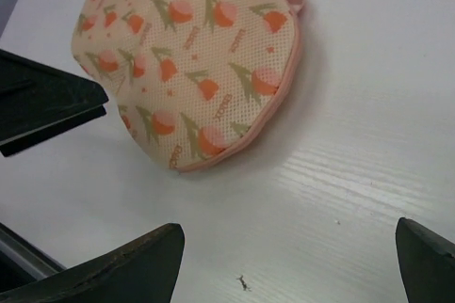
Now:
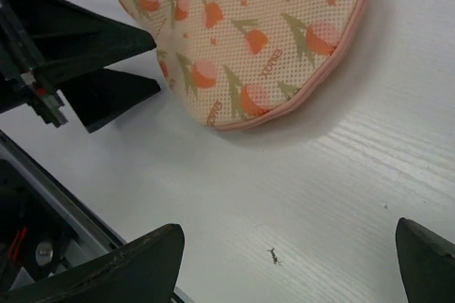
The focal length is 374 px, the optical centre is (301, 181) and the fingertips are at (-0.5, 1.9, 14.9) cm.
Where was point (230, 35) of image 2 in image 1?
[184, 86]
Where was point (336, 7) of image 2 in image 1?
[275, 53]
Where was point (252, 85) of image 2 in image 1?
[207, 128]
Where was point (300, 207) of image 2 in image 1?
[263, 233]
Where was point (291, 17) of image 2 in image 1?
[237, 65]
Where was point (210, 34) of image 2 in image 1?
[166, 86]
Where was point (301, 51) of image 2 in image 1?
[248, 93]
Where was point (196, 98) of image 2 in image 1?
[157, 144]
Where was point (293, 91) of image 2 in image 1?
[245, 129]
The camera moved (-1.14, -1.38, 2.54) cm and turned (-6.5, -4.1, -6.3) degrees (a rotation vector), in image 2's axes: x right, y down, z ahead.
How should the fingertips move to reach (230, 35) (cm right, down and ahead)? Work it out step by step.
Match in image 1: (184, 86)
Lens distortion: small
Corrected for the turn = (184, 86) rotated by (6.5, 4.1, 6.3) degrees = (223, 30)
Shift in x = 223 - 230 = -7 px, too small to triangulate
Depth ≈ 28.7 cm
Right of the camera = (x - centre x) × depth / focal length = (230 - 301) × 28.7 / 374 = -5.4 cm
Down from the camera = (y - centre y) × depth / focal length = (35 - 181) × 28.7 / 374 = -11.2 cm
From the fingertips = (right, down, depth) - fingertips = (-5.4, -11.2, 28.7) - (-0.5, 1.9, 14.9) = (-4.9, -13.1, 13.8) cm
If I closed now, would that point be between the fingertips? no
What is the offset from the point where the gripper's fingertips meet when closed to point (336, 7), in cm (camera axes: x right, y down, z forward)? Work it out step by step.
Match in image 1: (275, 53)
Lens distortion: small
Corrected for the turn = (275, 53) rotated by (6.5, 4.1, 6.3) degrees = (318, 3)
Shift in x = 318 - 336 = -18 px
Pixels from centre = 318 - 301 = 17 px
Depth = (focal length × move right - pixels from centre × move ahead) / shift = (374 × (-1.14) - 17 × 2.54) / (-18) = (-426.36 - 43.18) / (-18) = -469.54 / (-18) = 26.1 cm
Right of the camera ≈ 2.5 cm
Down from the camera ≈ -12.3 cm
From the fingertips = (right, down, depth) - fingertips = (2.5, -12.3, 26.1) - (-0.5, 1.9, 14.9) = (3.0, -14.2, 11.2) cm
If I closed now, would that point be between the fingertips? no
